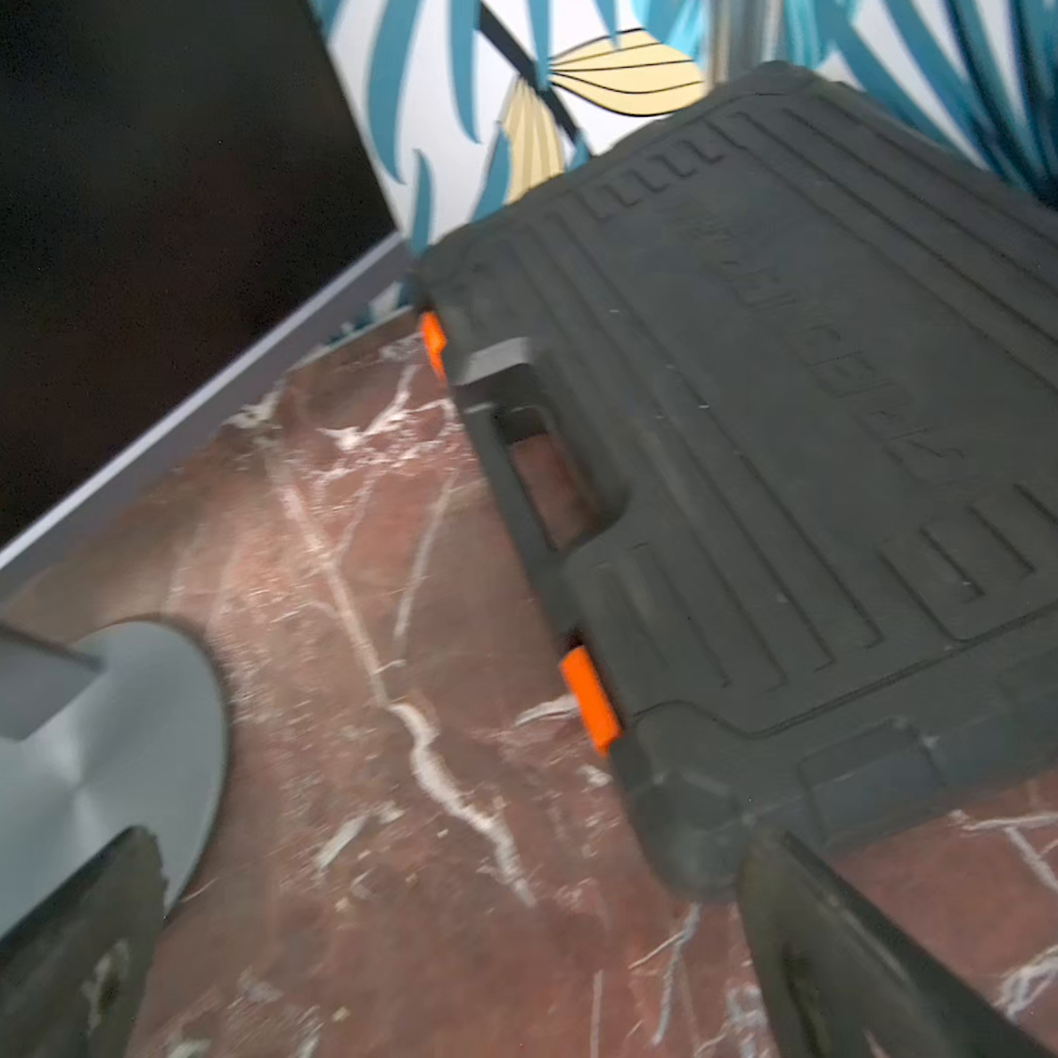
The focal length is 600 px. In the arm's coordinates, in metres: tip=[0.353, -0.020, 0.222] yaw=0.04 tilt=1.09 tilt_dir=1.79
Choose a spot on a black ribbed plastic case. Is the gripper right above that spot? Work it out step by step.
Black ribbed plastic case: at (906, 405)
Spot straight below the gripper: (612, 920)
Offset right in the image: about 0.148 m
Offset up in the image: about 0.159 m
Image right, in the arm's axes = (cos(yaw), sin(yaw)) = (cos(0.04), sin(0.04)) = (0.999, 0.040)
Image up, in the arm's axes = (-sin(yaw), cos(yaw)) = (-0.040, 0.999)
Move = offset right * image right + offset up * image up = 0.148 * (0.999, 0.040) + 0.159 * (-0.040, 0.999) = (0.141, 0.165) m
Target = tip + move = (0.353, -0.020) + (0.141, 0.165) = (0.494, 0.145) m
Distance to move = sqrt(0.141^2 + 0.165^2) = 0.217 m
Lined up (within 0.02 m)? 0.217 >= 0.02, so no
